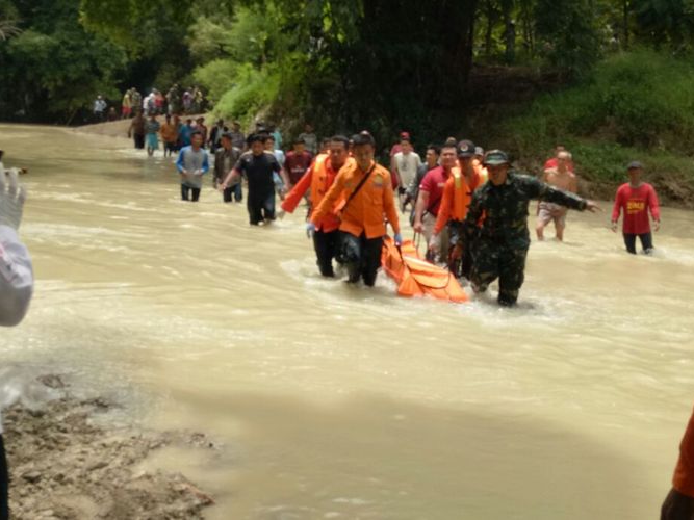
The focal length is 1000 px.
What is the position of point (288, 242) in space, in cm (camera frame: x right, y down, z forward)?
(-80, -24, 1374)

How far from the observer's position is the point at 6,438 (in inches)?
202

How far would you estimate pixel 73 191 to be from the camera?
63.0 ft

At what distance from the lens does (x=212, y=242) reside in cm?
1323

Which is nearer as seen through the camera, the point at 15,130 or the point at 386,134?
the point at 386,134

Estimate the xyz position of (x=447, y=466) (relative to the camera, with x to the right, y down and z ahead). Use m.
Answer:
(0.53, 1.08, 5.24)

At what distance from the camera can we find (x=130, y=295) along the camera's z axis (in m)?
9.20

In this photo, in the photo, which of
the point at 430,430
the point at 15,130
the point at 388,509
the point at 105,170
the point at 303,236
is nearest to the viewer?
the point at 388,509

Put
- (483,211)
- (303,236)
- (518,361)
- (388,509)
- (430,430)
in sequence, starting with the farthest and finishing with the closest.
(303,236), (483,211), (518,361), (430,430), (388,509)

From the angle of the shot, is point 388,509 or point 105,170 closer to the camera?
point 388,509

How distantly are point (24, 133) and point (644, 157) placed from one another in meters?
27.9

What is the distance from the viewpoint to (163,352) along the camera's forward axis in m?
7.19

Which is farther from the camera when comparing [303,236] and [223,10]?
[223,10]

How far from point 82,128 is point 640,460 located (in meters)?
43.4

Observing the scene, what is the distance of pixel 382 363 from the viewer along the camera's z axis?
735cm

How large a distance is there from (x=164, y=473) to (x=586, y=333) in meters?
5.16

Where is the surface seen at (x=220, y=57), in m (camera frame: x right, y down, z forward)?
(-5.95, -9.49, 47.12)

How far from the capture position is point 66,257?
1111 cm

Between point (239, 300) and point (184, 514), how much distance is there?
5.08 metres

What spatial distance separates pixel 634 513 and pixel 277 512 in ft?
5.56

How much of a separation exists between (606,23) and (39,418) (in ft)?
92.7

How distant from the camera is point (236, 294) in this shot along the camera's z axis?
31.7 feet

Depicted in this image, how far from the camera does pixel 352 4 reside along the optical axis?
2237 centimetres
